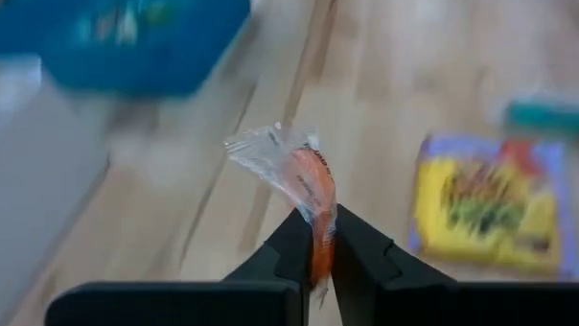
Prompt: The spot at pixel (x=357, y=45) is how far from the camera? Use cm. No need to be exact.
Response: I'd estimate 29 centimetres.

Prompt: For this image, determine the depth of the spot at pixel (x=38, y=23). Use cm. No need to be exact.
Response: I'd say 37 centimetres.

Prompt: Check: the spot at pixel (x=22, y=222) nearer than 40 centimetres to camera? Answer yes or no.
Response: yes

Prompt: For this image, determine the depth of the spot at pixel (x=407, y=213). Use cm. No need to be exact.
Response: Close to 18 centimetres.

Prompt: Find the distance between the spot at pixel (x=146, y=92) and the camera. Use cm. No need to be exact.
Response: I'd say 29 centimetres.

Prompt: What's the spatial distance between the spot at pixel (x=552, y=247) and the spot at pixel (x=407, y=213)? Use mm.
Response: Close to 68 millimetres.

